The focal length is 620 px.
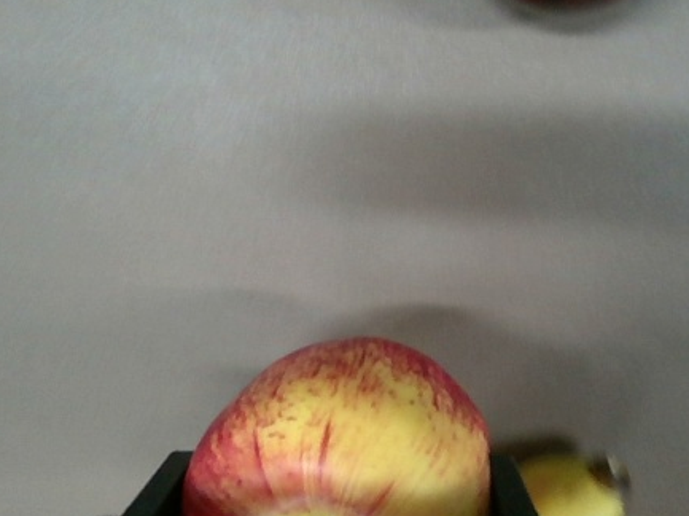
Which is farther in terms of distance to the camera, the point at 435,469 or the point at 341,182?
the point at 341,182

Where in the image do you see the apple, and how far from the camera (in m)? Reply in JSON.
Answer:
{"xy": [333, 464], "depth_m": 0.120}

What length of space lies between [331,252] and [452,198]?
4.3 centimetres

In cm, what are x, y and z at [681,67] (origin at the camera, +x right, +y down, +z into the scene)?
(9.9, -5.6, 17.6)

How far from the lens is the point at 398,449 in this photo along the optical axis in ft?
0.397

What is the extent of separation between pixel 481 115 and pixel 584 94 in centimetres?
3.1

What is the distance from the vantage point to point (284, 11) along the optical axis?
189mm

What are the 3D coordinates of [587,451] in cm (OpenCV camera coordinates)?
(8.3, 6.6, 20.4)

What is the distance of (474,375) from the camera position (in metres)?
0.204

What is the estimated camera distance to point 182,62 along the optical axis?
19.6 cm

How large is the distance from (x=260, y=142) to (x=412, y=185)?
0.050m

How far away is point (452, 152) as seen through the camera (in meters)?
0.190

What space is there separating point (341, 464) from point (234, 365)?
0.334 ft

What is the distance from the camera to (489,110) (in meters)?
0.186

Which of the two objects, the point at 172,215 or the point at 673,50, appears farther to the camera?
the point at 172,215

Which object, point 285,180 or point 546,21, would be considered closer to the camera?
point 546,21

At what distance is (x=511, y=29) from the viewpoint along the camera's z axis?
181 mm

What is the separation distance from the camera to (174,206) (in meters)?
0.206
